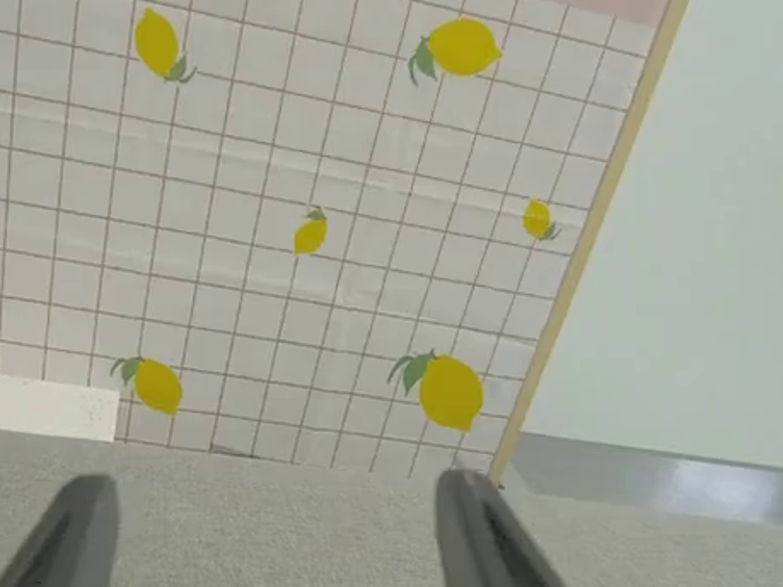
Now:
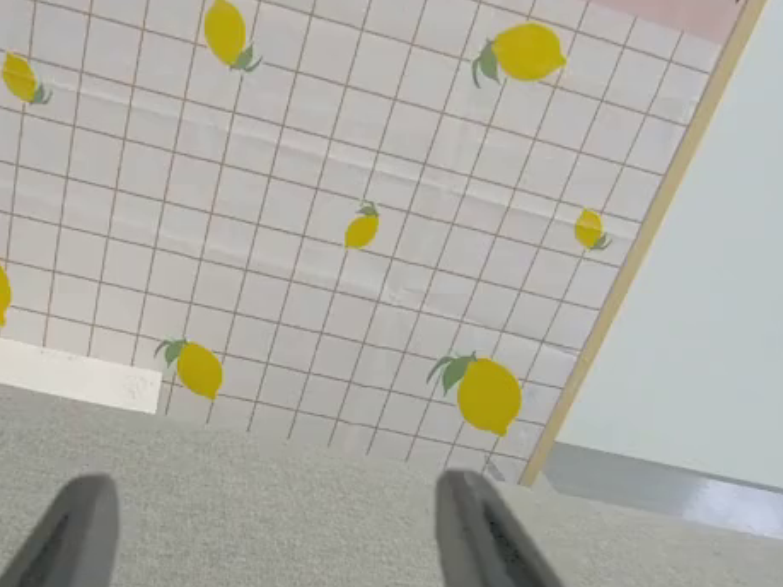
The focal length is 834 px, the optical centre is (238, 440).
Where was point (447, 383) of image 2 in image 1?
[408, 382]
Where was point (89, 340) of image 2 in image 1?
[43, 363]
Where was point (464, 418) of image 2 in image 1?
[428, 416]
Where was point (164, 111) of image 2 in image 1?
[101, 128]
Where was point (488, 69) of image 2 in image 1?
[425, 66]
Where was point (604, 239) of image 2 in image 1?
[553, 229]
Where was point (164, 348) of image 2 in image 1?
[120, 367]
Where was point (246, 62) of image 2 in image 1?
[181, 73]
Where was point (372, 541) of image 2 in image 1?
[322, 560]
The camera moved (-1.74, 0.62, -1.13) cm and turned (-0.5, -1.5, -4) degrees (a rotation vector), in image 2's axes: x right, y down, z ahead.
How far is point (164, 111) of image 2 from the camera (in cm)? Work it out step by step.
Same point in image 1: (101, 128)
Lens distortion: small
Corrected for the turn = (101, 128) rotated by (0.5, 1.5, 4) degrees = (145, 113)
Disparity in x = 145 - 164 = -19 px
Pixels from centre = 145 - 238 = -93 px
Depth = (focal length * move right - pixels from centre * move ahead) / disparity = (834 * (-1.74) - (-93) * (-1.13)) / (-19) = (-1451.16 - 105.09) / (-19) = -1556.25 / (-19) = 81.9 cm
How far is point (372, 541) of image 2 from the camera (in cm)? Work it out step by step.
Same point in image 1: (322, 560)
Lens distortion: small
Corrected for the turn = (322, 560) rotated by (0.5, 1.5, 4) degrees = (336, 559)
Disparity in x = 336 - 372 = -36 px
Pixels from centre = 336 - 238 = 98 px
Depth = (focal length * move right - pixels from centre * move ahead) / disparity = (834 * (-1.74) - 98 * (-1.13)) / (-36) = (-1451.16 - (-110.74)) / (-36) = -1340.42 / (-36) = 37.2 cm
